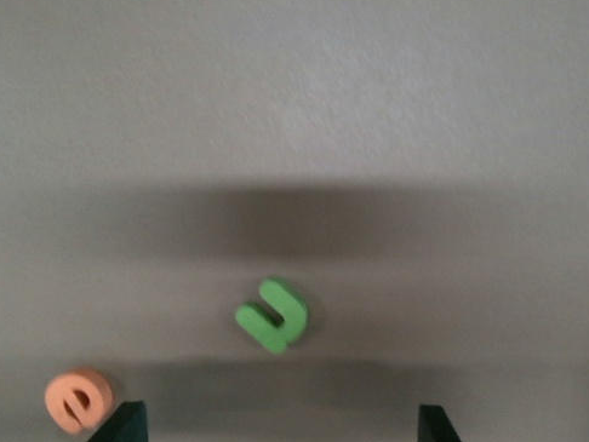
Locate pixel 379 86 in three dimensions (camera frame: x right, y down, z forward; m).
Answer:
(0.032, -0.050, 0.176)

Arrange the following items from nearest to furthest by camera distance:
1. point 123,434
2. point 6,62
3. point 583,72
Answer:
point 123,434
point 583,72
point 6,62

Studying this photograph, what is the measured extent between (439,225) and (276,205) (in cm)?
6.4

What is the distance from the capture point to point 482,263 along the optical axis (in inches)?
7.07

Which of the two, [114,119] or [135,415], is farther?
[114,119]

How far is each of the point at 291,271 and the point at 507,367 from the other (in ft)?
0.316

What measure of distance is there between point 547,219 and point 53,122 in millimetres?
196

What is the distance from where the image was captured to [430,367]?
18.7cm

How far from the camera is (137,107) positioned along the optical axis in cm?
18.6

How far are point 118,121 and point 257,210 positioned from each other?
64 millimetres

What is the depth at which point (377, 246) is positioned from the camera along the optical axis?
18.3cm

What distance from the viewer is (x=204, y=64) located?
0.181 meters

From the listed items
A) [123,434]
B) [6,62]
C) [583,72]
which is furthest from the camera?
[6,62]

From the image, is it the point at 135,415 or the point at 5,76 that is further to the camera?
the point at 5,76

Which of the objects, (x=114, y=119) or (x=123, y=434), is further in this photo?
(x=114, y=119)

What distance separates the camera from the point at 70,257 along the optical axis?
0.197 meters

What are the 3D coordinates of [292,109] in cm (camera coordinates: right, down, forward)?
(0.0, -4.2, 18.0)

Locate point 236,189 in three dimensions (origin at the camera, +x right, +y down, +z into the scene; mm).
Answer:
(-22, -12, 186)

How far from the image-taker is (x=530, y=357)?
182 mm

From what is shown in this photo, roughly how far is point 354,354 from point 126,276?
9.9 centimetres

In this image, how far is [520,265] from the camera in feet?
0.585

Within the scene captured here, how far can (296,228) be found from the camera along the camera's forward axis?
186mm

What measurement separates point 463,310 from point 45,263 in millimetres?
172
